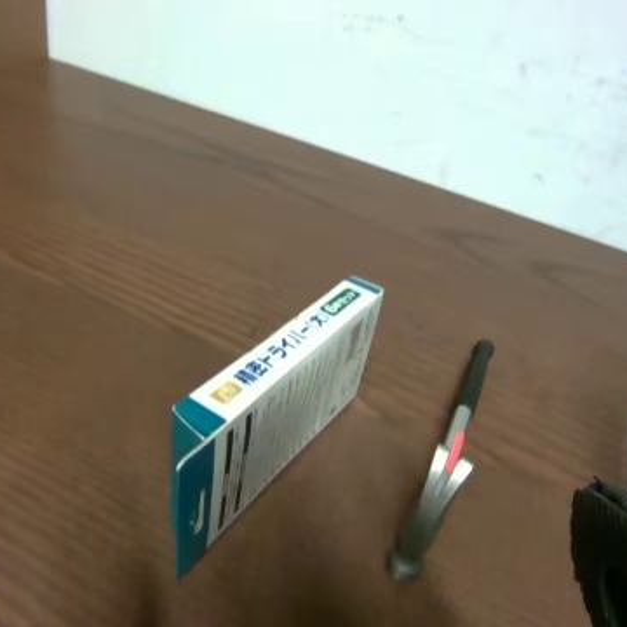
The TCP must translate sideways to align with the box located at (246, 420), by 0.7 in to the left.
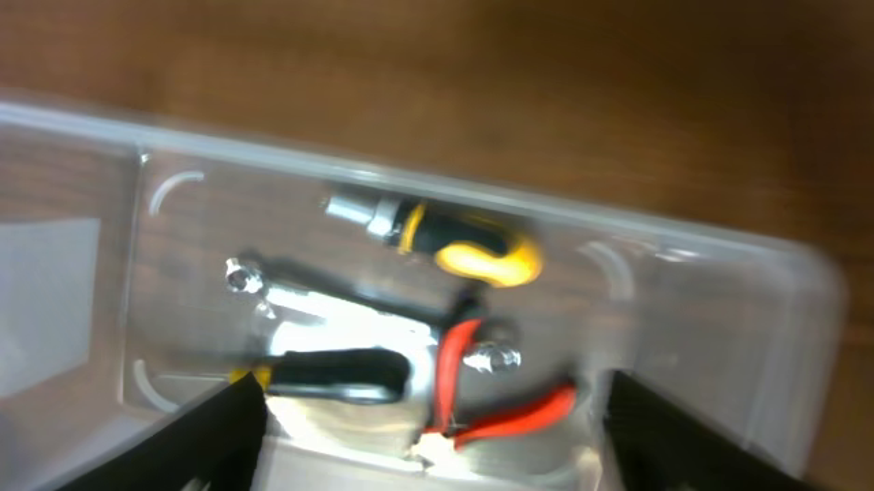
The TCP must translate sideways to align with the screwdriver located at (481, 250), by 0.9 in to the right.
